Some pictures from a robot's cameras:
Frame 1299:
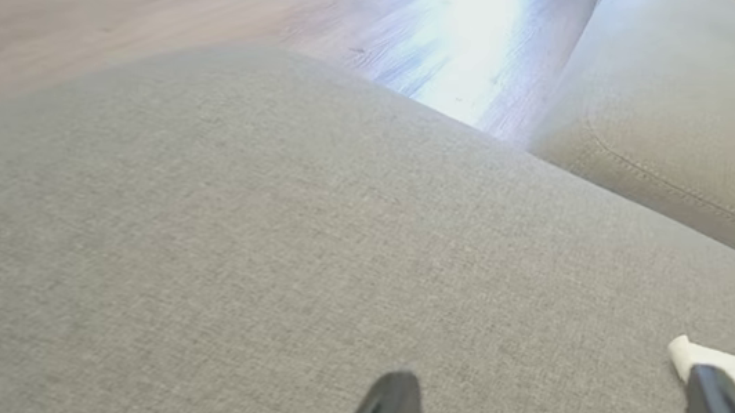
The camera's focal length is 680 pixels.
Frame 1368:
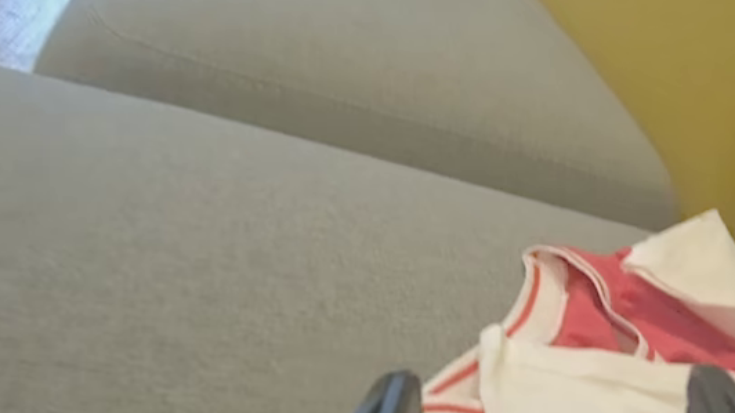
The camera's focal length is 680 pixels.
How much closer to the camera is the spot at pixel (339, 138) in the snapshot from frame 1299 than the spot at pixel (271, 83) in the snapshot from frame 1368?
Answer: 17.7 cm
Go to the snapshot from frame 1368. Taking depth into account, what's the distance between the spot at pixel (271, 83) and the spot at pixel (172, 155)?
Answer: ~22.5 cm
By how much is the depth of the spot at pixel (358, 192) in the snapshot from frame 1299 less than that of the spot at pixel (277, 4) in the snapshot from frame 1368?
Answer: 28.6 cm
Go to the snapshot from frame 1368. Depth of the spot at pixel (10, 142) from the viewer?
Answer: ~31.3 cm
